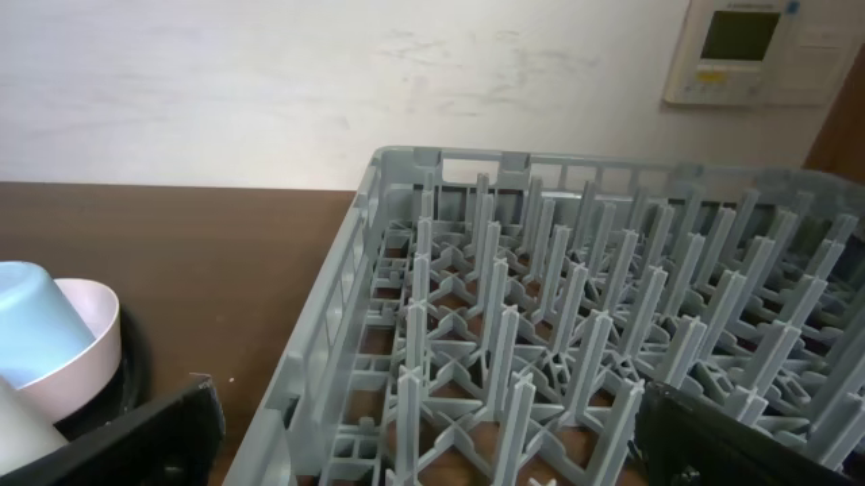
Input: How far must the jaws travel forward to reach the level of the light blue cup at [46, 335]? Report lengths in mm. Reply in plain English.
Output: Projected onto the approach axis, the distance from the fingertips to the light blue cup at [46, 335] comes to 141 mm.
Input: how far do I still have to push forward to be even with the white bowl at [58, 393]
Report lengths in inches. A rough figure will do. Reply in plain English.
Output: Only counting the approach direction, the white bowl at [58, 393] is forward of the fingertip plane by 5 in.
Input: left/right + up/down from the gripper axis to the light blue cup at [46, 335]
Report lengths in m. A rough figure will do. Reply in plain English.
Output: Aligning the claw with the light blue cup at [46, 335] in gripper coordinates takes 0.23 m to the left and 0.09 m down.
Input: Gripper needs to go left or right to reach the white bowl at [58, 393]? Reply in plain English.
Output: Relative to the end effector, the white bowl at [58, 393] falls on the left.
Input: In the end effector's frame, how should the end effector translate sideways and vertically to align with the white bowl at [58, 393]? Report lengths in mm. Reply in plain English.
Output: The alignment correction needed for the white bowl at [58, 393] in the gripper's frame is 223 mm to the left and 121 mm down.
